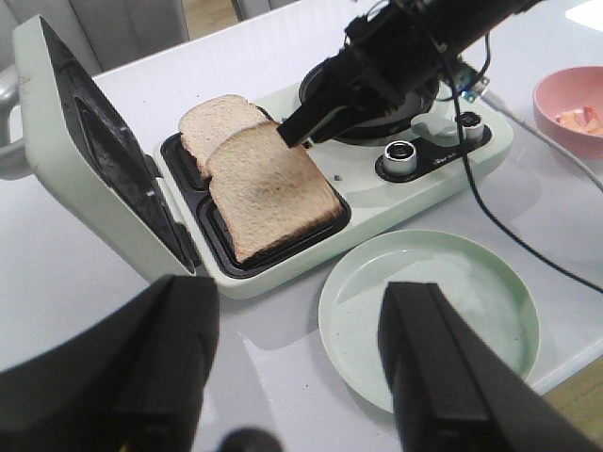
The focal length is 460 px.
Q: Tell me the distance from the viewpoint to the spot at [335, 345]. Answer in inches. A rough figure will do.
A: 16 inches.
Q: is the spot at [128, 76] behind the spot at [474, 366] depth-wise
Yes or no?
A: Yes.
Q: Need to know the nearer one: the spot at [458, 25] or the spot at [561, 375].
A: The spot at [458, 25].
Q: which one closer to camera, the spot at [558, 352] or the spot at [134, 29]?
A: The spot at [558, 352].
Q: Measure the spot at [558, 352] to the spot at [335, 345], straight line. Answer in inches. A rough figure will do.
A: 7 inches.
